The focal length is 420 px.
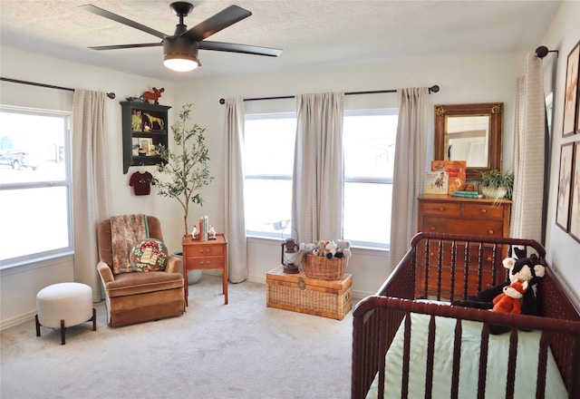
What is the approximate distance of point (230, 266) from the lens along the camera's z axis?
4883 millimetres

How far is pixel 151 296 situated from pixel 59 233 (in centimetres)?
127

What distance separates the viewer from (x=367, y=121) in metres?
4.28

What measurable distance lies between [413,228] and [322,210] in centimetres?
93

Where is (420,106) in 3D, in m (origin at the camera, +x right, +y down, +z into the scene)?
(1.20, -0.86, 3.86)

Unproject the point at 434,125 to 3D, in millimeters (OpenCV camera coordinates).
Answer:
(1347, -688, 3893)

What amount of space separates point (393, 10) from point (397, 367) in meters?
2.06

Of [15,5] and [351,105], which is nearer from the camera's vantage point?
[15,5]

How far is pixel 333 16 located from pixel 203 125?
2.73m

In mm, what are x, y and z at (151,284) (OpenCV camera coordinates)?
(-1198, 734, 3621)

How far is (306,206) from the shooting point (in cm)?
440

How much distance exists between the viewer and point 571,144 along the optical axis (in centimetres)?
198

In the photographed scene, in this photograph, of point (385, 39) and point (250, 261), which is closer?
point (385, 39)

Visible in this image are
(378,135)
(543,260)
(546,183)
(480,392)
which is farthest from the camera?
(378,135)

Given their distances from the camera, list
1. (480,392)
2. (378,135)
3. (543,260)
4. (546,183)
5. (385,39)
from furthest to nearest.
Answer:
(378,135) > (385,39) > (546,183) > (543,260) > (480,392)

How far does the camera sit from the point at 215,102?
4.97 metres

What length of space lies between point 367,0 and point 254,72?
234 cm

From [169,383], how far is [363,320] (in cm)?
182

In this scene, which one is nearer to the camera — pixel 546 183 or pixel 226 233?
pixel 546 183

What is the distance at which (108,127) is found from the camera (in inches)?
173

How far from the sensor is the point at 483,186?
11.8ft

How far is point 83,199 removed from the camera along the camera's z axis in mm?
4059

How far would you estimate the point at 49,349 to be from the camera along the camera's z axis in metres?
3.15
